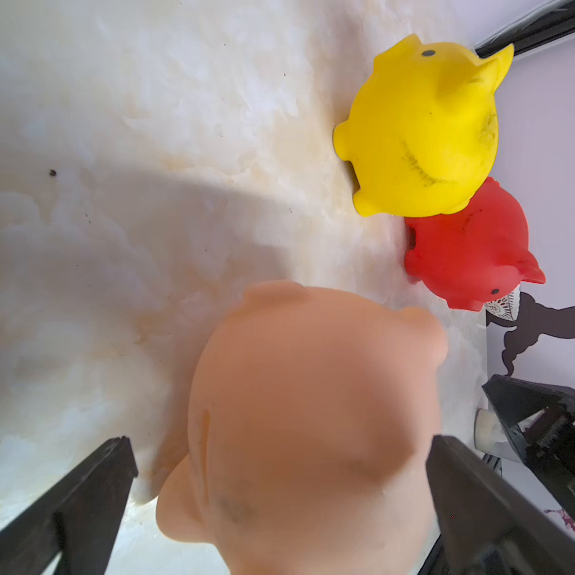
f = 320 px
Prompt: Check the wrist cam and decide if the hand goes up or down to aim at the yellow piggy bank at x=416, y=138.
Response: up

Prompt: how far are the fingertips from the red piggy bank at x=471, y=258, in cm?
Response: 28.2

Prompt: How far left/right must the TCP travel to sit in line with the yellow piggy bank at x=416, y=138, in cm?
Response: 8.9 to the right

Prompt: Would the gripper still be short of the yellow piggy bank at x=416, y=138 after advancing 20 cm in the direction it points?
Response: No

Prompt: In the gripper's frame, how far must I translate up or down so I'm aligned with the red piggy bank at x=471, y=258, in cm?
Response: 3.4 down

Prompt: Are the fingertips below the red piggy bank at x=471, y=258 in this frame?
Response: Yes

